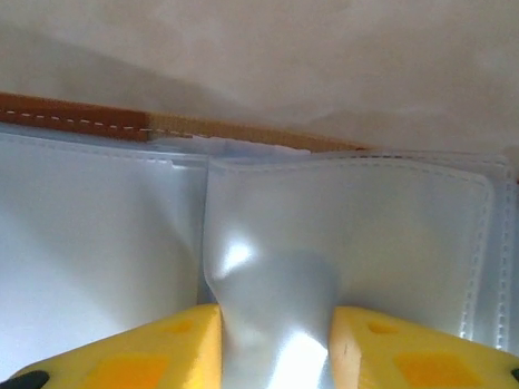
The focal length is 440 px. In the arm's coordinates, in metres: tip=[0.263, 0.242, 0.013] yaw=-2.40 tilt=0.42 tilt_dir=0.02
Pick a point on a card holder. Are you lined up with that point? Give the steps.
Card holder: at (66, 236)
Where the gripper would land: (286, 326)
Gap right in the picture ≈ -0.047 m
Gap up in the picture ≈ 0.018 m
Picture right, in the arm's axes = (cos(yaw), sin(yaw)) = (cos(-2.40), sin(-2.40)) = (-0.737, -0.675)
Picture up, in the arm's axes = (-sin(yaw), cos(yaw)) = (0.675, -0.737)
Move = gap right * picture right + gap up * picture up = -0.047 * (-0.737, -0.675) + 0.018 * (0.675, -0.737) = (0.047, 0.018) m
New position = tip + move = (0.263, 0.242) + (0.047, 0.018) = (0.310, 0.260) m
Length of the move = sqrt(0.047^2 + 0.018^2) = 0.050 m
Lined up (within 0.02 m)? 0.050 >= 0.02, so no
